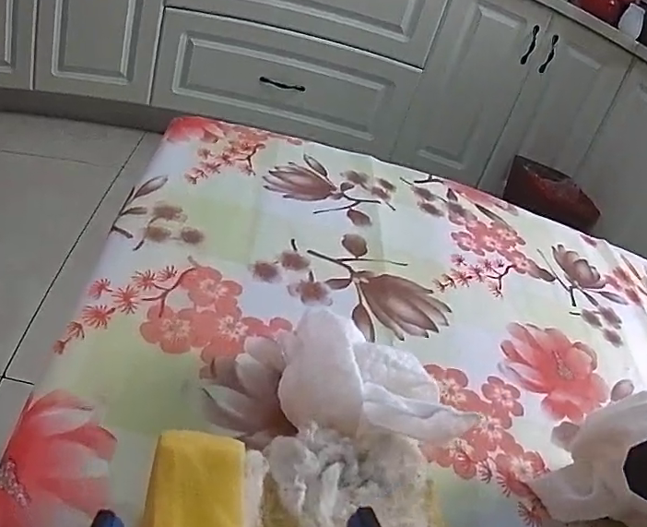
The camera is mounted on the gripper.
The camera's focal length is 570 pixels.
Judging by eye, the surface at <224, 104> is one hundred sixty-two centimetres from the camera.
The surface at <65, 32> sits one hundred forty-six centimetres from the camera.
Checking the surface at <254, 57> against the surface at <486, 396>, the farther from the camera turns out to be the surface at <254, 57>.
The distance separating the surface at <254, 57> and the surface at <77, 382> is roughly one hundred forty-eight centimetres.
Measured from the camera, the surface at <77, 382> is twenty centimetres away.
